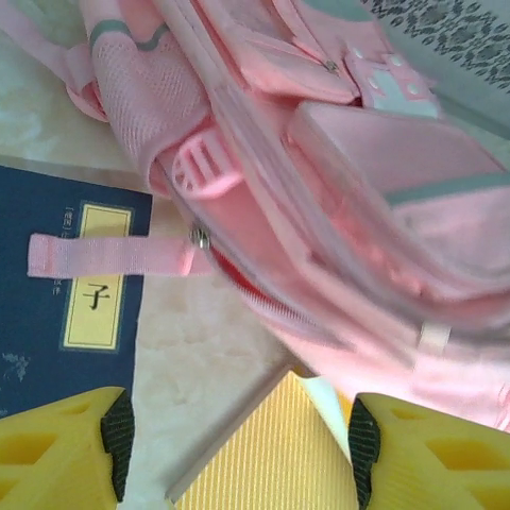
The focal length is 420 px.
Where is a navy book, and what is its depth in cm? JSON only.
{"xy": [1, 319], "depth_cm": 24.1}
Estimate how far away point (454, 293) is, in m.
0.21
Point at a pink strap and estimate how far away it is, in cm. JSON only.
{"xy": [107, 255], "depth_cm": 27.3}
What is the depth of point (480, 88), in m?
0.61
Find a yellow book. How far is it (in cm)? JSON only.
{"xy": [277, 462], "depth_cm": 32.5}
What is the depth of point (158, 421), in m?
0.29
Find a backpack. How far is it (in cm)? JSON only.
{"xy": [373, 202], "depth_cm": 20.6}
